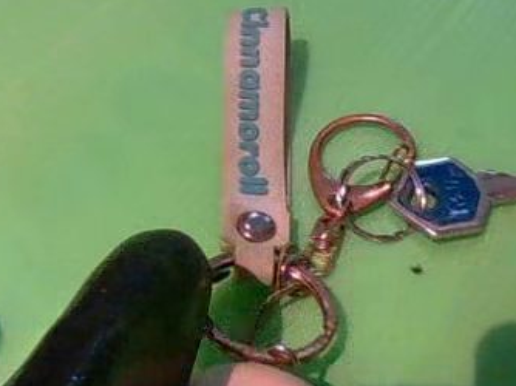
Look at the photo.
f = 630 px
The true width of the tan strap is 13 mm.
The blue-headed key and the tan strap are 51 mm apart.
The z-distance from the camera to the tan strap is 132 mm.
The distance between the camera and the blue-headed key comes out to 128 mm.
